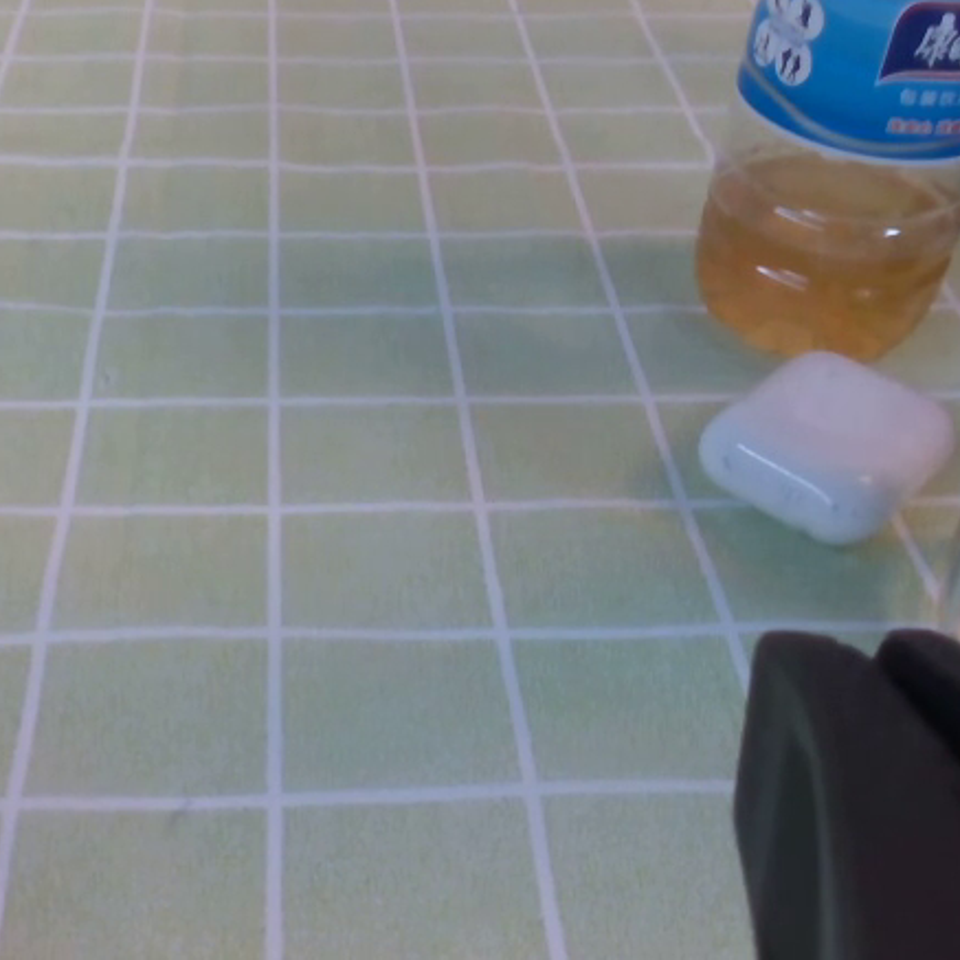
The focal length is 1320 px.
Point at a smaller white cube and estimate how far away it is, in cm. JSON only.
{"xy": [831, 442], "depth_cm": 30.1}
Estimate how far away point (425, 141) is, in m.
0.443
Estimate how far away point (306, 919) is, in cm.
23.1
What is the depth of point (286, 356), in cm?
35.2
